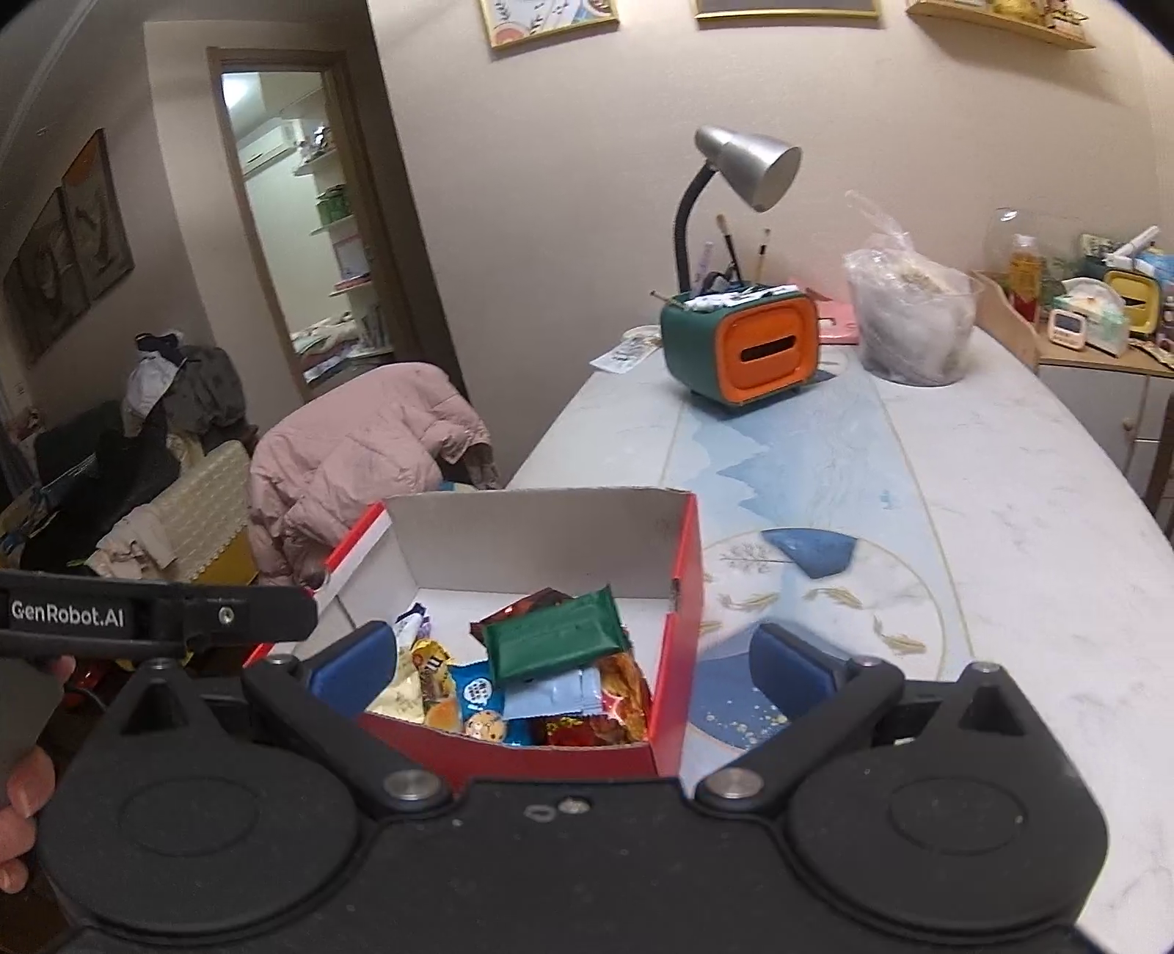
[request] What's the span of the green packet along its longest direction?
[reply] About 8.3 cm.
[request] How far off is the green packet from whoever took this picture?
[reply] It's about 31.4 cm away.
